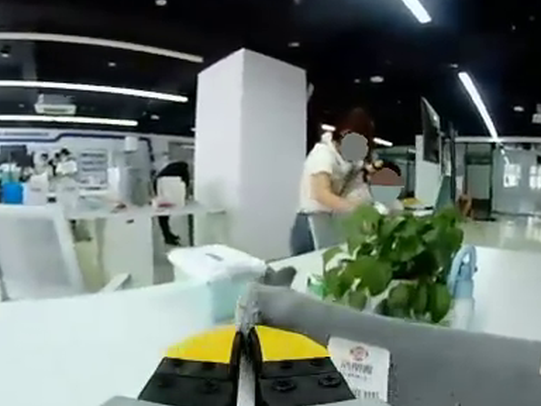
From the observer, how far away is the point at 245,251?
3428 mm

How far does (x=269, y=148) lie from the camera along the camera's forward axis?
356.3cm

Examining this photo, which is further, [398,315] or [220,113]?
[220,113]

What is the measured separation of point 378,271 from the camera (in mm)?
578

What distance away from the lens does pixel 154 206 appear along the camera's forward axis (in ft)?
9.014

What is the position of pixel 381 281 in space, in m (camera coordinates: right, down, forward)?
(0.228, 0.161, 0.571)

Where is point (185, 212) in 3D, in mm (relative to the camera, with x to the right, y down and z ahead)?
(-813, 90, 2775)

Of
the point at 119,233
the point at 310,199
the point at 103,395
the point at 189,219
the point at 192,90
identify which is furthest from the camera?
the point at 192,90

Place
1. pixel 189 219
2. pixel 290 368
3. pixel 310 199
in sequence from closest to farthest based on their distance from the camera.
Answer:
pixel 290 368 → pixel 310 199 → pixel 189 219

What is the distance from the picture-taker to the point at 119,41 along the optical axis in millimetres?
3003

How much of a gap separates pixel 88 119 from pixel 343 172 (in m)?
5.435

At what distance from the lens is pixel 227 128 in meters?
3.479

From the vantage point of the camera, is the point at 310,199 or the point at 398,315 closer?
the point at 398,315

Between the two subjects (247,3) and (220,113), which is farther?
(220,113)

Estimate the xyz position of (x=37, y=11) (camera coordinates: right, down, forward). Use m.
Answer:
(-2.459, -2.012, 1.926)

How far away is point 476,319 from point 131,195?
326.1cm

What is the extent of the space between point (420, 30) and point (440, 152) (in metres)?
1.885

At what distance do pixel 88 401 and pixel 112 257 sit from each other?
226.8 cm

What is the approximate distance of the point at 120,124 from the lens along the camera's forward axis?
5.451 m

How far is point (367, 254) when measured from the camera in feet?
2.089

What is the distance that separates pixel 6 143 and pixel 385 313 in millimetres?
6439

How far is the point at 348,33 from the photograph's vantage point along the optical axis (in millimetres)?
3004

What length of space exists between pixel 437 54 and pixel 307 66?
1.868m
